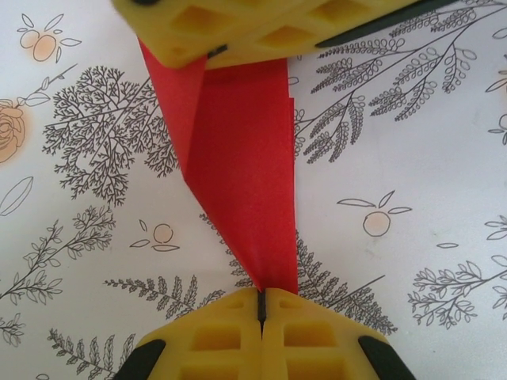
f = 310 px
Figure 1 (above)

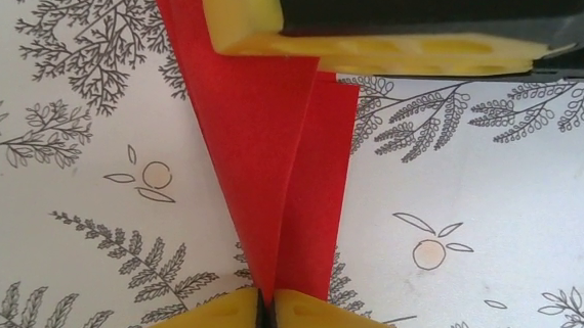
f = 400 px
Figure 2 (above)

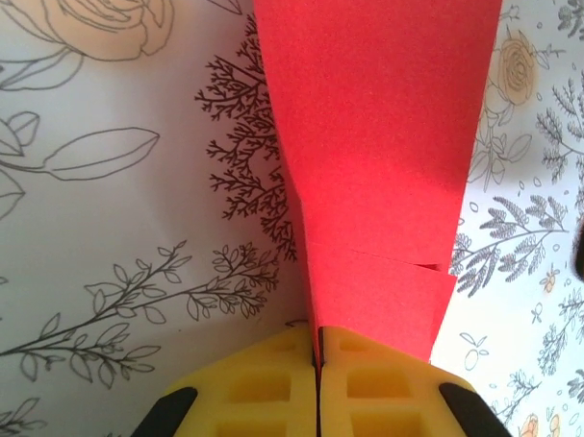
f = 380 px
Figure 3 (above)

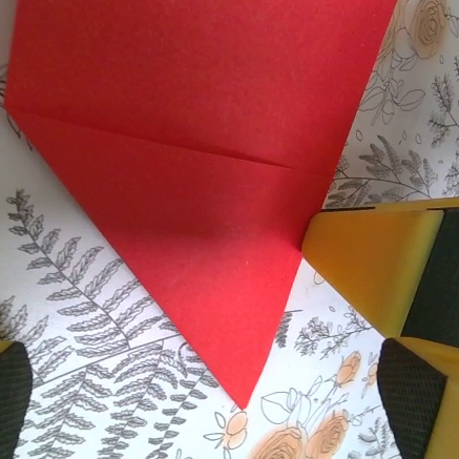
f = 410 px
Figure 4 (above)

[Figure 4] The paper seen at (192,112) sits 61 millimetres from the gripper's fingertips.
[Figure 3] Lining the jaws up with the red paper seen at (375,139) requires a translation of 16 millimetres to the right and 43 millimetres up.
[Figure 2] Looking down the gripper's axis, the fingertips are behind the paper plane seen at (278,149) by 22 millimetres.
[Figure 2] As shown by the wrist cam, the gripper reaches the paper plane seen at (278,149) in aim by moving up.
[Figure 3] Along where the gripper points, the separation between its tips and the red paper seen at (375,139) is 33 millimetres.
